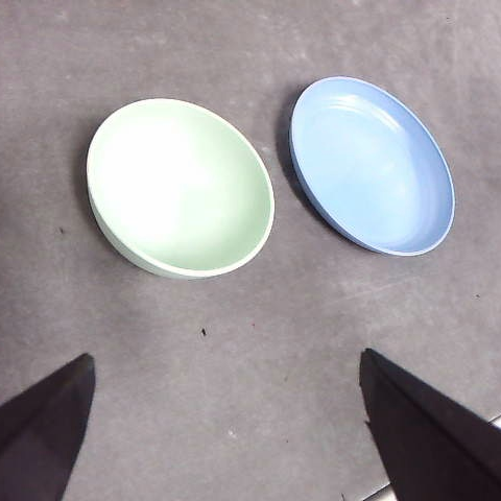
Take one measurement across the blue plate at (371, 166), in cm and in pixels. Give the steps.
True span ~ 19.8 cm
Opposite edges: (307, 89), (433, 246)
Apparent span = sqrt((433 - 307)**2 + (246 - 89)**2) = 201 px
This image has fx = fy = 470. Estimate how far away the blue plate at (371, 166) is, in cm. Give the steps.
Distance from the camera = focal length * true span / apparent span = 470 * 19.8 / 201 = 46.3 cm
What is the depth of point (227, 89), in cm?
45.5
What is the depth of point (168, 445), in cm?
30.9
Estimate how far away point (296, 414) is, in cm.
35.8
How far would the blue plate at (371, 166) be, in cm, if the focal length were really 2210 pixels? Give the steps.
Distance from the camera = focal length * true span / apparent span = 2210 * 19.8 / 201 = 217.7 cm
